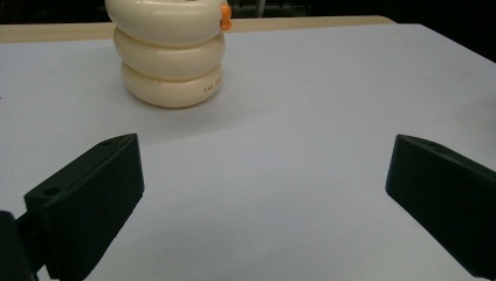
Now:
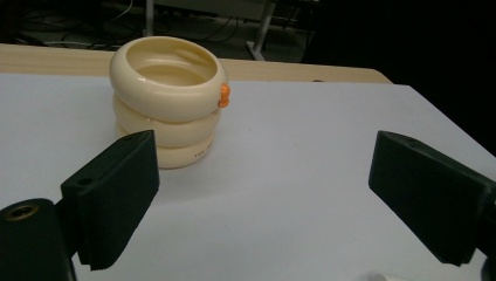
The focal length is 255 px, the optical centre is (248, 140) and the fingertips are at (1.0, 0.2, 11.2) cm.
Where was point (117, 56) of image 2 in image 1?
out of view
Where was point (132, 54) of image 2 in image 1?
out of view
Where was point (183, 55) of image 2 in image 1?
out of view
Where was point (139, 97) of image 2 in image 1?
[139, 20]
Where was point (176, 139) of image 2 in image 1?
[182, 69]
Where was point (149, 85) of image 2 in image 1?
[146, 4]
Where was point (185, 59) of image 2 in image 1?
out of view
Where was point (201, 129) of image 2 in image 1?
[207, 56]
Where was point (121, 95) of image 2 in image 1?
[121, 25]
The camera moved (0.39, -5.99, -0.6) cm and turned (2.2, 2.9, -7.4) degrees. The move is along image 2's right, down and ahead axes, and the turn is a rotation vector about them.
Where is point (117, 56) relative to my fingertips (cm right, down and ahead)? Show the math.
Same point in image 1: out of view, so can't triangulate
Depth by eye ≈ 20.5 cm
Right of the camera = (x - centre x) · depth / focal length = (117 - 248) · 20.5 / 255 = -10.5 cm
Down from the camera = (y - centre y) · depth / focal length = (56 - 140) · 20.5 / 255 = -6.8 cm
From the fingertips = (right, down, depth) - fingertips = (-10.5, -6.8, 20.5) - (1.0, 0.2, 11.2) = (-11.5, -7.0, 9.3) cm
Between the fingers? no
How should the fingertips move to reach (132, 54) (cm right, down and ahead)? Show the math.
Same point in image 1: out of view, so can't triangulate
Depth by eye ≈ 22.5 cm
Right of the camera = (x - centre x) · depth / focal length = (132 - 248) · 22.5 / 255 = -10.2 cm
Down from the camera = (y - centre y) · depth / focal length = (54 - 140) · 22.5 / 255 = -7.6 cm
From the fingertips = (right, down, depth) - fingertips = (-10.2, -7.6, 22.5) - (1.0, 0.2, 11.2) = (-11.2, -7.8, 11.3) cm
Between the fingers? no
